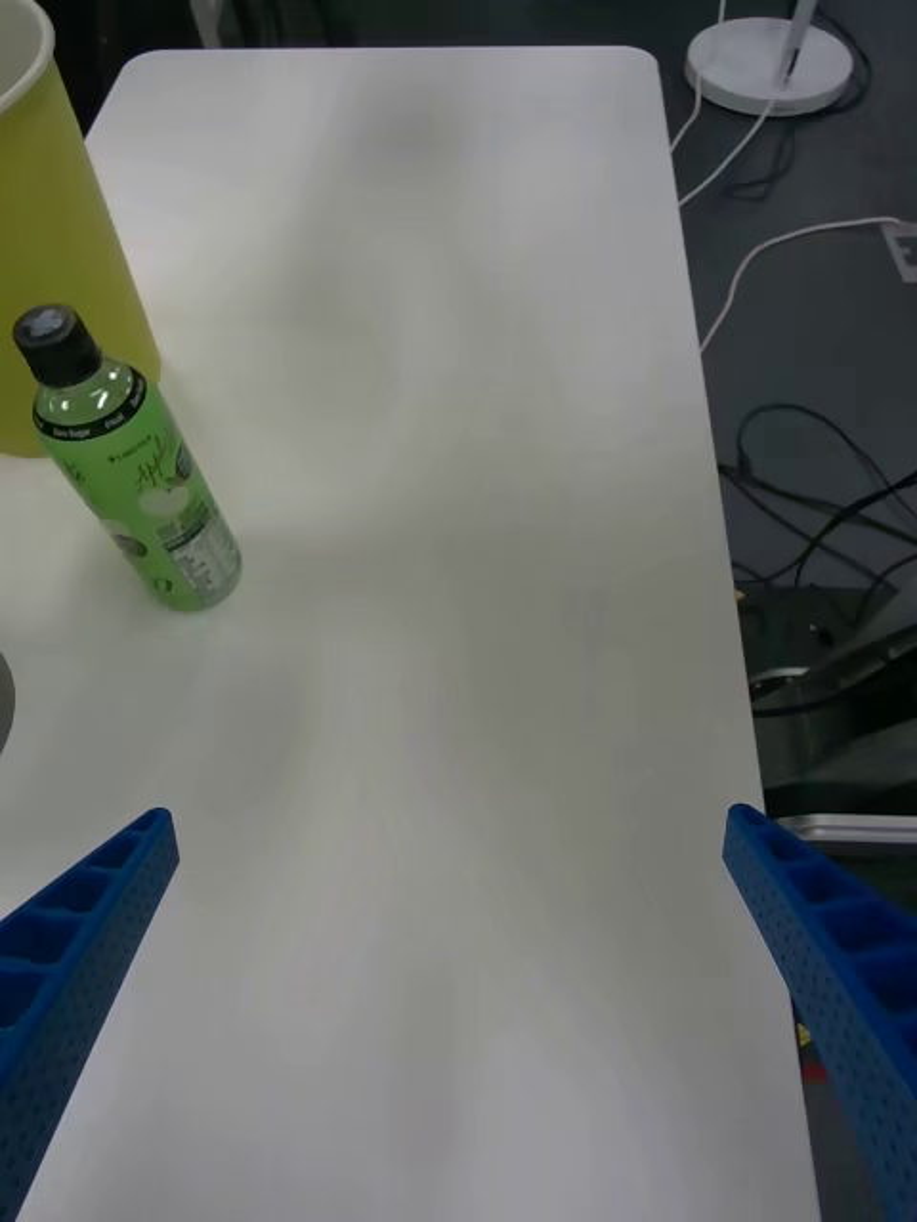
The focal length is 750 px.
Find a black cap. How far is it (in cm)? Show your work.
Pixel: (56, 346)
Opposite edges: (33, 307), (79, 382)
Size in pixels = sqrt((79 - 33)^2 + (382 - 307)^2) = 88 px
True size ≈ 3.7 cm
Depth = focal length * true size / size in pixels = 750 * 3.7 / 88 = 31.5 cm
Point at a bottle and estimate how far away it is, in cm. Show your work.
Pixel: (119, 443)
Opposite edges: (78, 490), (171, 420)
Size in pixels = sqrt((171 - 78)^2 + (490 - 420)^2) = 116 px
True size ≈ 5.9 cm
Depth = focal length * true size / size in pixels = 750 * 5.9 / 116 = 38.1 cm
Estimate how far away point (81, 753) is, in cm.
45.0
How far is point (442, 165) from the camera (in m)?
0.736
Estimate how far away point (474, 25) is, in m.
2.355
